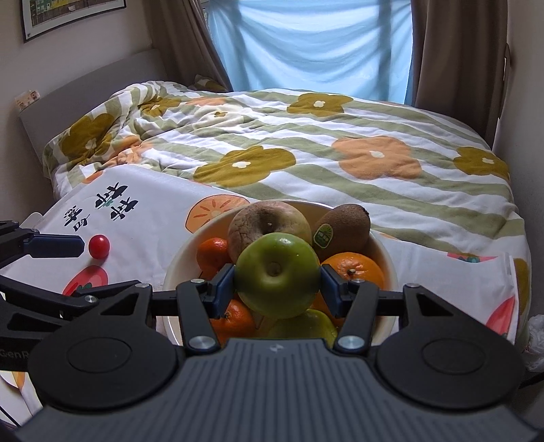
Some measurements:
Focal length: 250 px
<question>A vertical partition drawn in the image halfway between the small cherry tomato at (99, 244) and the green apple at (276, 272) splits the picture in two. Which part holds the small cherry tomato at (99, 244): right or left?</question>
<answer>left</answer>
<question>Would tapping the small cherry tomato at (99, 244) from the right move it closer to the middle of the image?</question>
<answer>no</answer>
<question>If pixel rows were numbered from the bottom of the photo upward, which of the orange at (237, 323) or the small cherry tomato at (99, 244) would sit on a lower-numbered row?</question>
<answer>the orange</answer>
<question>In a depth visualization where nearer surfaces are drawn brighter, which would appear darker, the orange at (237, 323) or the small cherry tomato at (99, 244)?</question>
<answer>the small cherry tomato</answer>
